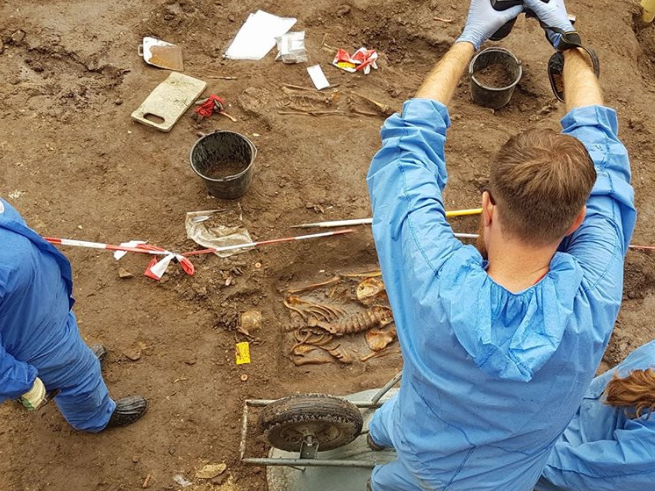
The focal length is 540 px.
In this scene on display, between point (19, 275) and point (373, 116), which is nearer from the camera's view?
point (19, 275)

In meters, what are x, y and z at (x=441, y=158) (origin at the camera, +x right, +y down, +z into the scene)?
(0.55, -0.41, 2.55)

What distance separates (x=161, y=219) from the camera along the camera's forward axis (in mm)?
5203

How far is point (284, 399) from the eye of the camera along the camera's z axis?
11.0ft

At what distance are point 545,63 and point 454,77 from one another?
4.35 metres

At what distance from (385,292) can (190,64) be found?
361cm

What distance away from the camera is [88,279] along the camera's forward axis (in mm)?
4824

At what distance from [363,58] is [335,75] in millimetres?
425

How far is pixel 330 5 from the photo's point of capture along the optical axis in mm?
6992

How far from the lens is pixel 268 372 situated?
455 centimetres

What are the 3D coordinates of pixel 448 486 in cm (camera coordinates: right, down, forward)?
(58, 115, 255)

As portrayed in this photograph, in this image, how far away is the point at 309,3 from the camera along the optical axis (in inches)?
277

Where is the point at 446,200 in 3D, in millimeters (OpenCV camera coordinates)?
(1219, -461, 5443)

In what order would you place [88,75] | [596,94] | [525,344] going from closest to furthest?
[525,344], [596,94], [88,75]

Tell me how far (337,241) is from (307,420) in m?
2.24

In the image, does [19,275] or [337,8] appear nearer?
[19,275]

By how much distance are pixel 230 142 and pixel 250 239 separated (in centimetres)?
100

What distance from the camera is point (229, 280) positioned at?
16.0 ft

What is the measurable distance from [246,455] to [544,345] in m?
2.89

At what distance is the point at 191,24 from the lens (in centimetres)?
675

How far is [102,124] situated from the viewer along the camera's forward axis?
5.75 metres

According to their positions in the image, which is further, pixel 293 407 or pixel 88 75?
pixel 88 75

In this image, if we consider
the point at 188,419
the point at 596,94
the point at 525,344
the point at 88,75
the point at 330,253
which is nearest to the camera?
the point at 525,344
